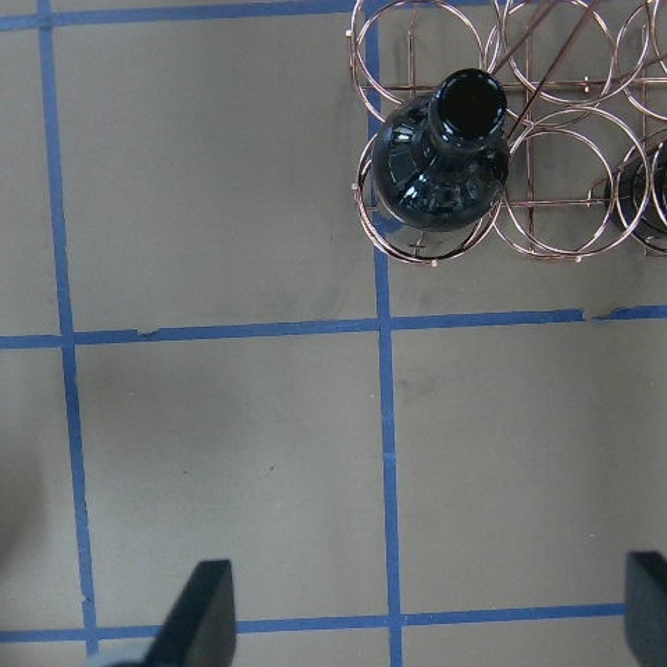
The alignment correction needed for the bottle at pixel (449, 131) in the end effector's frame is 0.6 in right and 4.9 in up.
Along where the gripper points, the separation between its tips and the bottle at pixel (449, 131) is 3.4 in.
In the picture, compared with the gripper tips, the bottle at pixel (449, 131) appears higher.
